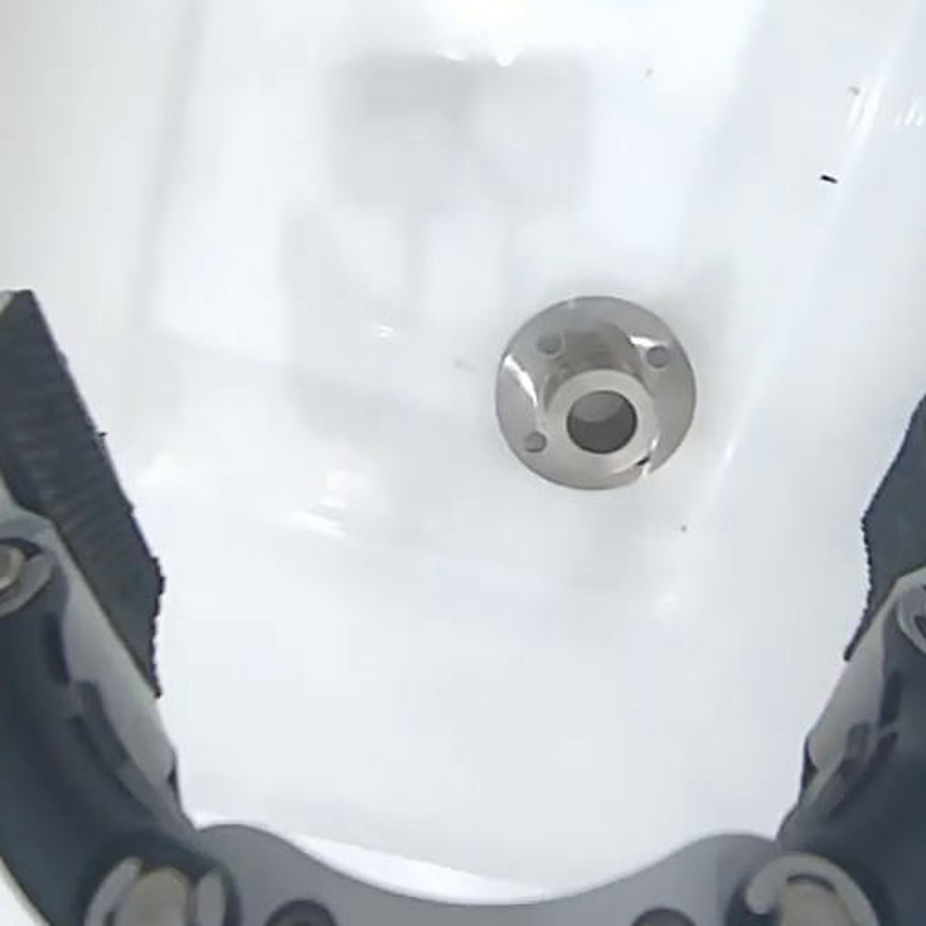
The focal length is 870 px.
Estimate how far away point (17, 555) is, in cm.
8.0
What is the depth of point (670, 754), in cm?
29.3
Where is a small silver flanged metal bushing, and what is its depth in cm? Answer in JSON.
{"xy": [593, 392], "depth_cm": 22.9}
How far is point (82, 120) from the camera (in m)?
0.23
